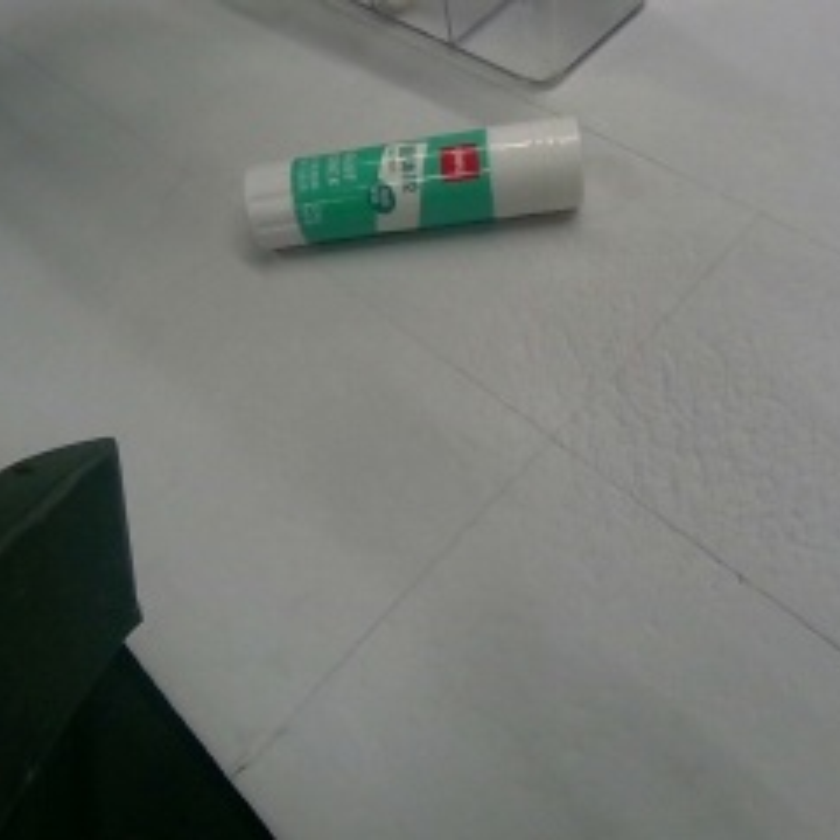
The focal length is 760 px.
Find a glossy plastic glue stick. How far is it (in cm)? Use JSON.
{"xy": [484, 173], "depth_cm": 20.9}
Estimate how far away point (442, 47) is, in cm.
27.2
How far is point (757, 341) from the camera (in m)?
0.20
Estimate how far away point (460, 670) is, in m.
0.17
